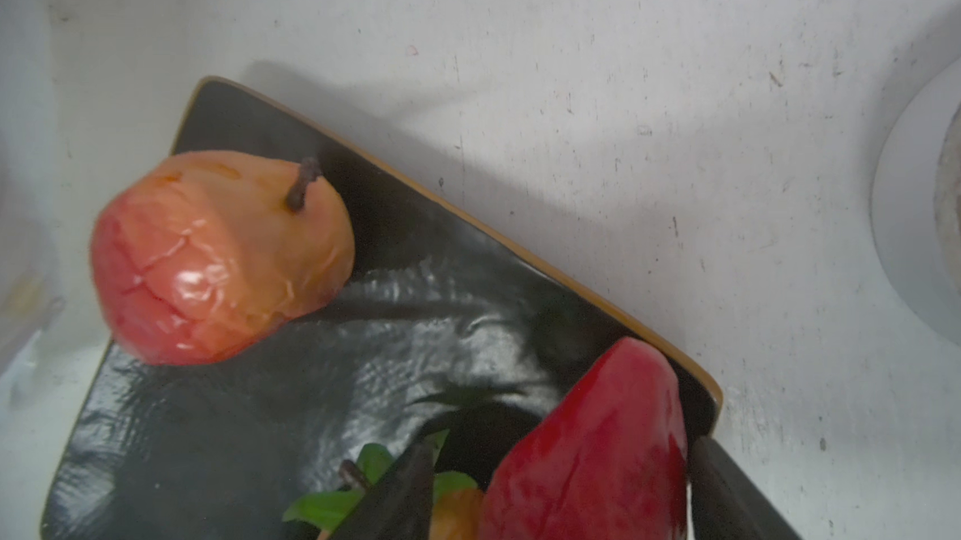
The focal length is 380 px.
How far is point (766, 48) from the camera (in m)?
0.119
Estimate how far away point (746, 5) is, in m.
0.119
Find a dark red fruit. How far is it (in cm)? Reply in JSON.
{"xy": [589, 468], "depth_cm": 7.5}
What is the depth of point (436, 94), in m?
0.138
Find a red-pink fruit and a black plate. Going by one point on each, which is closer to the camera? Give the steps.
Red-pink fruit: at (218, 256), depth ≈ 8.6 cm
Black plate: at (324, 362), depth ≈ 13.3 cm
Comparison: 8.6 < 13.3
Closer: red-pink fruit
